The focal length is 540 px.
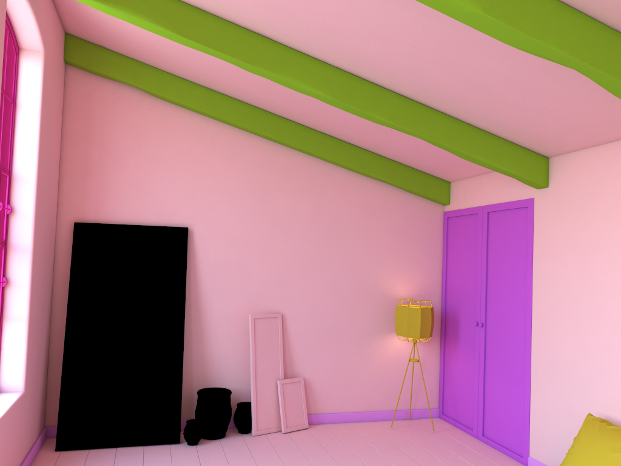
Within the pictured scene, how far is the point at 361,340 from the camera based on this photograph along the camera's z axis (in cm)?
645

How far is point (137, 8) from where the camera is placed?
404 cm

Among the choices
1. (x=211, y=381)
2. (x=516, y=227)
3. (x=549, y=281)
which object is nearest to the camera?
(x=549, y=281)

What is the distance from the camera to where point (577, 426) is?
15.0 ft

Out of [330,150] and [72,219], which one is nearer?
[72,219]

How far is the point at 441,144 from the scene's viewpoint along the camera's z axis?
187 inches

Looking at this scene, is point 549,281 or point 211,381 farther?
point 211,381

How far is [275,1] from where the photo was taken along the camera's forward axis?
375 centimetres

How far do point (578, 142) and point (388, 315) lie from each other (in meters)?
2.98

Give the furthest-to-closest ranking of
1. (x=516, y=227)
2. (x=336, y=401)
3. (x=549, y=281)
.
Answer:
(x=336, y=401), (x=516, y=227), (x=549, y=281)

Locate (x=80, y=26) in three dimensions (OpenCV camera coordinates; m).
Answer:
(-2.23, -2.07, 5.22)

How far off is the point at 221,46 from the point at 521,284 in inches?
142

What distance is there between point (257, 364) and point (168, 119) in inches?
113

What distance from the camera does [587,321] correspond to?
14.8ft

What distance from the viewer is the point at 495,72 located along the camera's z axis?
12.5ft

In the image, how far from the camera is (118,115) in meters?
5.75

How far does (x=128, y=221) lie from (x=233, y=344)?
176 centimetres

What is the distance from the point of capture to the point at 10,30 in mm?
4293

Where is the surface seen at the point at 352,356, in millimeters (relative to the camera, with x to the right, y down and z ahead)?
(495, 1398, 6413)

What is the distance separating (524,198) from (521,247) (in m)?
0.49

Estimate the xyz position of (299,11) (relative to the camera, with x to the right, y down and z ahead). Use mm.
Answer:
(-79, -1601, 3788)

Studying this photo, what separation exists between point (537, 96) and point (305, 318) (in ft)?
11.4

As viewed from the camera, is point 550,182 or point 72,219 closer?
point 550,182
